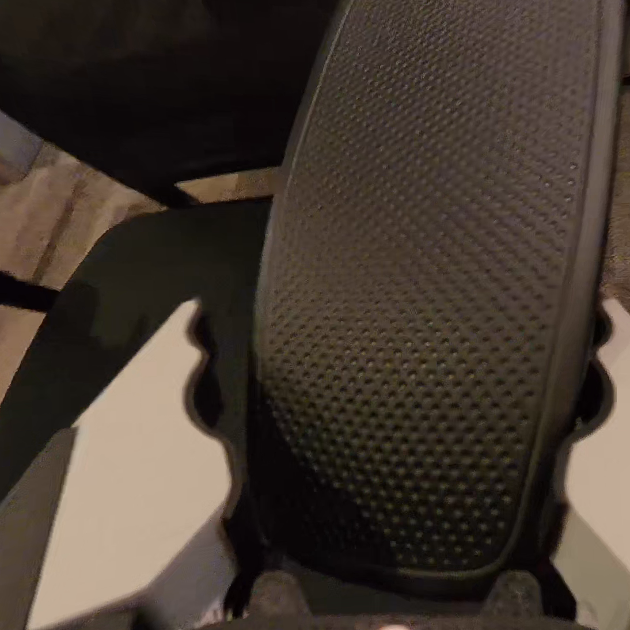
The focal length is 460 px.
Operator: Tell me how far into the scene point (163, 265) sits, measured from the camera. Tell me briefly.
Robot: Measured from the camera, point (163, 265) is 565mm away.
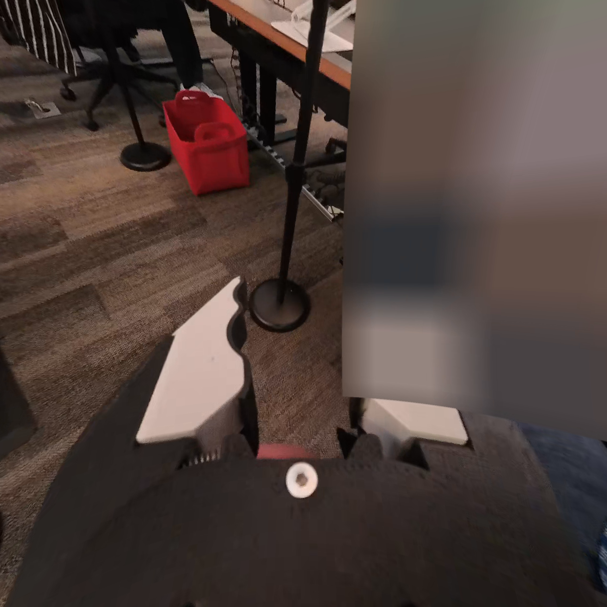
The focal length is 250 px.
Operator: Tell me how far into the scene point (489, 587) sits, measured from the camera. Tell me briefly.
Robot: Measured from the camera, point (489, 587) is 38mm away.
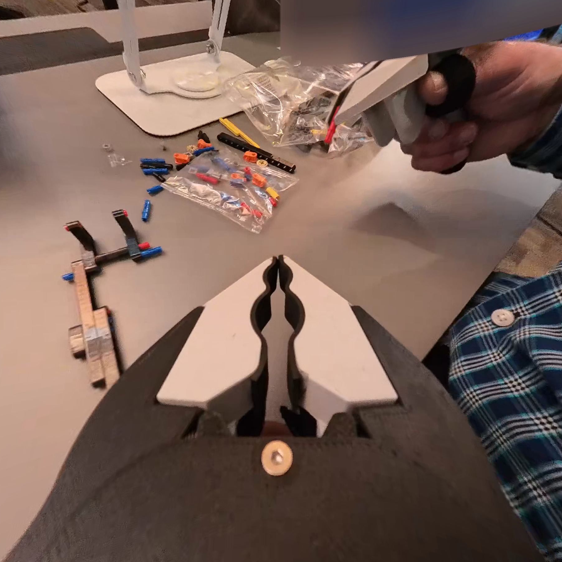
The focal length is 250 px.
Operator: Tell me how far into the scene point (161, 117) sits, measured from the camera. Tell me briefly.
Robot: Measured from the camera, point (161, 117) is 309mm away.
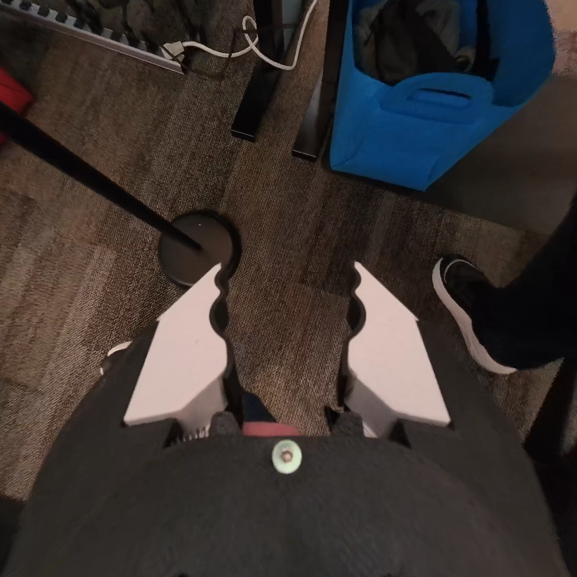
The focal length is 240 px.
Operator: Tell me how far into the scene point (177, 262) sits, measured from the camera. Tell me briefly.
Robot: Measured from the camera, point (177, 262) is 698mm away.
